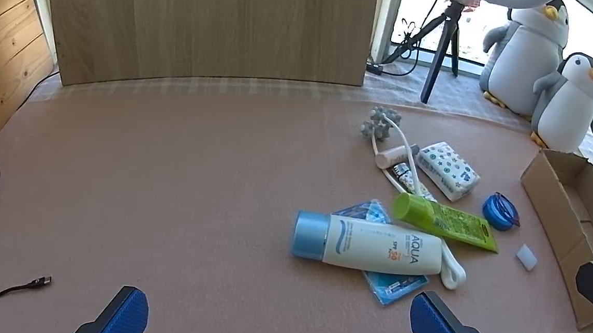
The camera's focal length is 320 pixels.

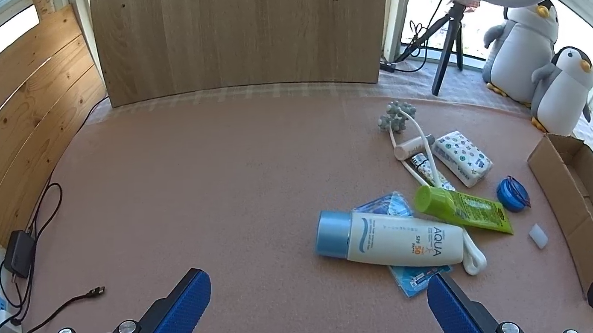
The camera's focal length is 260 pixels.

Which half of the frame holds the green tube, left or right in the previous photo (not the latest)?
right
